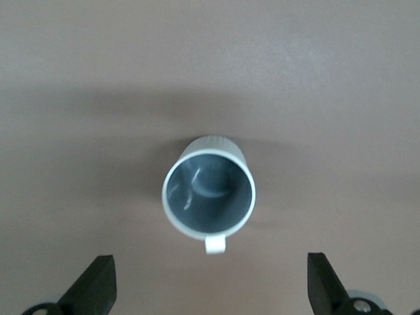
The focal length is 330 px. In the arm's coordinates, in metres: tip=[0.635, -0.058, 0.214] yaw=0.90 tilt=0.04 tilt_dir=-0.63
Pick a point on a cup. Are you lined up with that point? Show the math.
Cup: at (209, 197)
Spot straight below the gripper: (221, 164)
Offset right in the picture ≈ -0.014 m
Offset up in the picture ≈ -0.039 m
Picture right, in the arm's axes = (cos(yaw), sin(yaw)) = (cos(0.90), sin(0.90)) = (0.622, 0.783)
Picture up, in the arm's axes = (-sin(yaw), cos(yaw)) = (-0.783, 0.622)
Move = offset right × picture right + offset up × picture up = -0.014 × (0.622, 0.783) + (-0.039) × (-0.783, 0.622) = (0.022, -0.035) m
Goal = tip + move = (0.635, -0.058) + (0.022, -0.035) = (0.657, -0.093) m
Distance to move = √(0.022² + (-0.035)²) = 0.041 m
Lined up (within 0.02 m)? 0.041 ≥ 0.02, so no
